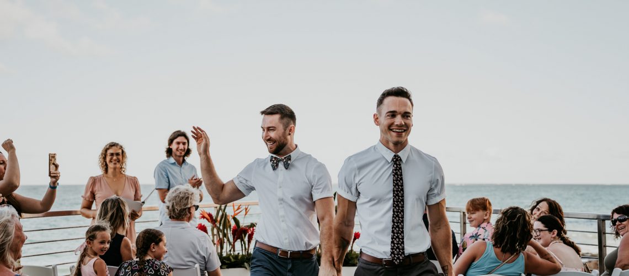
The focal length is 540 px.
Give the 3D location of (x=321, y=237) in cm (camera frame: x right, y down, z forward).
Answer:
(3, 48, 259)

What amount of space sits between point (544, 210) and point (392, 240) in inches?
94.9

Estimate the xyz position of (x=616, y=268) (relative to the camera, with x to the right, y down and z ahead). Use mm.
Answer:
(1524, 659, 2719)

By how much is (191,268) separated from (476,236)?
221cm

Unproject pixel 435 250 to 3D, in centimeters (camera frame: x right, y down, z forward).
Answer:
(53, 49, 235)

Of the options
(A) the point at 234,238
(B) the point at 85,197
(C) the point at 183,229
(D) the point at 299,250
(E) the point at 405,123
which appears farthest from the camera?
(A) the point at 234,238

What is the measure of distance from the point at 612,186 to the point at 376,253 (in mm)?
65053

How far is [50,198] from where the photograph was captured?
3.89 meters

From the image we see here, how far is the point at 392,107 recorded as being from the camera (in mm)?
2271

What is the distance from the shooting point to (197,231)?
11.0 ft

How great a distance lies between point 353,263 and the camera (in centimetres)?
597

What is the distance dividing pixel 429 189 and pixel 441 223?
0.16 m

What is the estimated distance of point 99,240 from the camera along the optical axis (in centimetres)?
308

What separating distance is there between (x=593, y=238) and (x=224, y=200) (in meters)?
23.5

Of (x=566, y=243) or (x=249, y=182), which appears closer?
(x=249, y=182)

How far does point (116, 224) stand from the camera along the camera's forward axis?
3512 mm

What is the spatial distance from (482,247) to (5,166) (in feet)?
9.88

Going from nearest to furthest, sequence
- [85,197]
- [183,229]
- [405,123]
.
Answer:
1. [405,123]
2. [183,229]
3. [85,197]

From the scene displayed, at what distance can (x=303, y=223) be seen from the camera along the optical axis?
9.07 feet

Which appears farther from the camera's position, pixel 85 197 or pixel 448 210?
pixel 448 210

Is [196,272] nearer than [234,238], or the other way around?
[196,272]

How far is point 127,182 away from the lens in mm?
4859

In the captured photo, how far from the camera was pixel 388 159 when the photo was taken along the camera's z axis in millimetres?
2295
